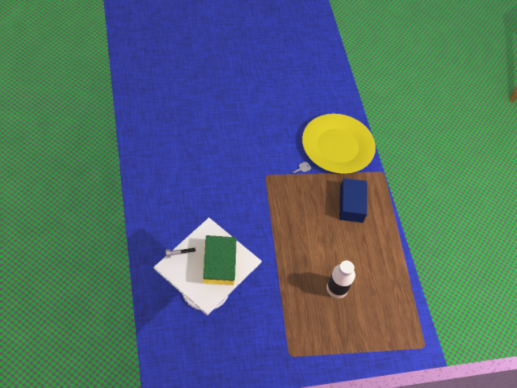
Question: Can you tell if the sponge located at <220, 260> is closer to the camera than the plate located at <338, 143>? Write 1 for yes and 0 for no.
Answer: 1

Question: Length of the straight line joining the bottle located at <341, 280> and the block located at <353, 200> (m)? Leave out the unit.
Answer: 0.24

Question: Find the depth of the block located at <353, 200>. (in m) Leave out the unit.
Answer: 1.72

